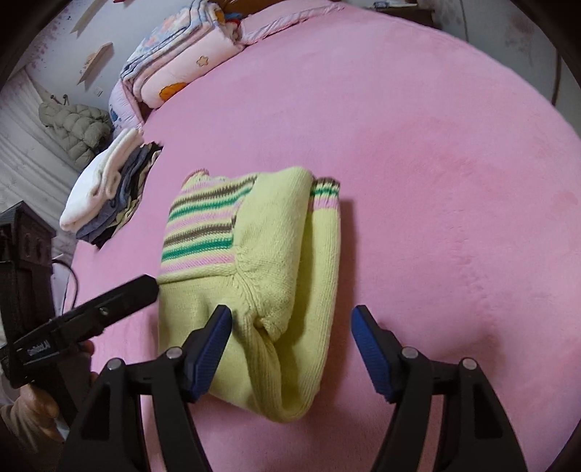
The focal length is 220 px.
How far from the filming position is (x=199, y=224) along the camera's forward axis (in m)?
0.169

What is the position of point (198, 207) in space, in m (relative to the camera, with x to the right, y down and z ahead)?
(-0.081, -0.037, 0.180)

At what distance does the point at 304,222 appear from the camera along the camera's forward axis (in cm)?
14.8

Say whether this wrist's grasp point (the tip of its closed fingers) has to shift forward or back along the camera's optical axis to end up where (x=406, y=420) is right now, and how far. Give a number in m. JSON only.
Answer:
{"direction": "back", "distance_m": 0.086}

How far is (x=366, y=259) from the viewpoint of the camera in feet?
0.529

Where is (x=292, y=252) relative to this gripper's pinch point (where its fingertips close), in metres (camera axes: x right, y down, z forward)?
(-0.001, -0.035, 0.004)

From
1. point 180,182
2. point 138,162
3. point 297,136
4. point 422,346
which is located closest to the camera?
point 422,346

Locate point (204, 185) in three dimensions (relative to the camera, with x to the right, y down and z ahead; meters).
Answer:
(-0.083, -0.061, 0.194)

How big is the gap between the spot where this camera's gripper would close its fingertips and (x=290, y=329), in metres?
0.013

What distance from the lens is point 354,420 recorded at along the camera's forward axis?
4.61 inches

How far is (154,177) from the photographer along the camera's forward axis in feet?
1.381

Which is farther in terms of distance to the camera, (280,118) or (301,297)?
(280,118)

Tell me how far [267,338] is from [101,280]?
19.62 inches

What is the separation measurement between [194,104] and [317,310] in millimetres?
740

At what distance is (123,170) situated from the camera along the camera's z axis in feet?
1.295

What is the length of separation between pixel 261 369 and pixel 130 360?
0.933ft

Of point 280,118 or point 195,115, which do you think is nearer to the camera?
point 280,118

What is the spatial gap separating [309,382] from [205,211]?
15.1cm

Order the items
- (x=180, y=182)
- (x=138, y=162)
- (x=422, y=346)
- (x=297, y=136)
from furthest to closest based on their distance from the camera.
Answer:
1. (x=138, y=162)
2. (x=180, y=182)
3. (x=297, y=136)
4. (x=422, y=346)

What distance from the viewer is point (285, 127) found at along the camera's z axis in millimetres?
277

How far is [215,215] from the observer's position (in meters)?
0.168

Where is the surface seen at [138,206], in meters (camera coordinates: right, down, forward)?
(-0.341, -0.097, 0.403)

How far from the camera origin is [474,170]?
14.5 cm

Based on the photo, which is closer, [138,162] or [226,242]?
[226,242]

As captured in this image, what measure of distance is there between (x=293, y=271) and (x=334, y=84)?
33.2 cm

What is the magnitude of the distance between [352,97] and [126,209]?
19.35 inches

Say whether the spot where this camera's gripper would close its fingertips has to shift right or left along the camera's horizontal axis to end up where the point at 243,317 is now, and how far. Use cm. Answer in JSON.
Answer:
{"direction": "left", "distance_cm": 2.9}
